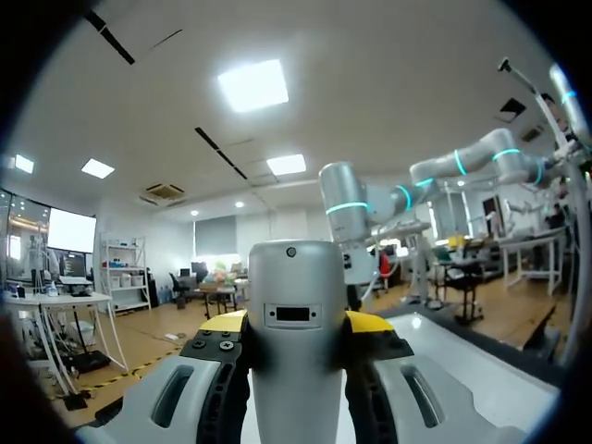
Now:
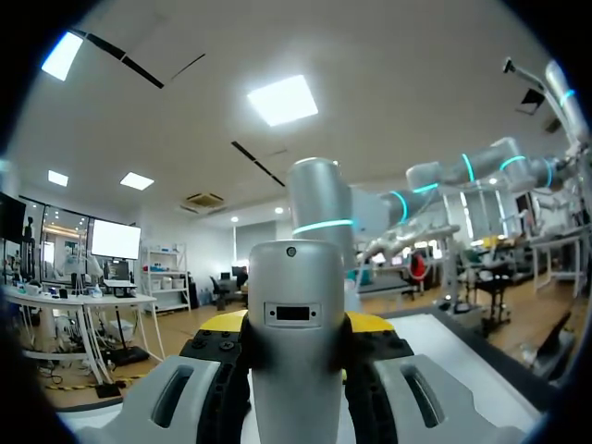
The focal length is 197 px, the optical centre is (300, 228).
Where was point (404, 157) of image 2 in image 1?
[373, 154]
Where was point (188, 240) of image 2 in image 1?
[147, 233]
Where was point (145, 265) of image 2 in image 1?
[104, 260]
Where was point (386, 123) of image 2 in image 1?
[358, 118]
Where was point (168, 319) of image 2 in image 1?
[129, 319]
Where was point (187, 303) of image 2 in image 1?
[147, 302]
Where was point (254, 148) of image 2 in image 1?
[218, 136]
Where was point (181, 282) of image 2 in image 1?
[140, 279]
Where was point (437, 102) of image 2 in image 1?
[414, 101]
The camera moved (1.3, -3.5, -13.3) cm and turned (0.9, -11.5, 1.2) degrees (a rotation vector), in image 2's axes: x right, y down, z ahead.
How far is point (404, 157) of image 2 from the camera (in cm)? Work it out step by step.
Match in image 1: (373, 154)
Lens distortion: too large to triangulate
Estimated depth: about 297.9 cm
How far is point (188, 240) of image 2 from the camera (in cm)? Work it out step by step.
Match in image 1: (147, 233)
Lens distortion: too large to triangulate
Estimated depth: about 476.3 cm
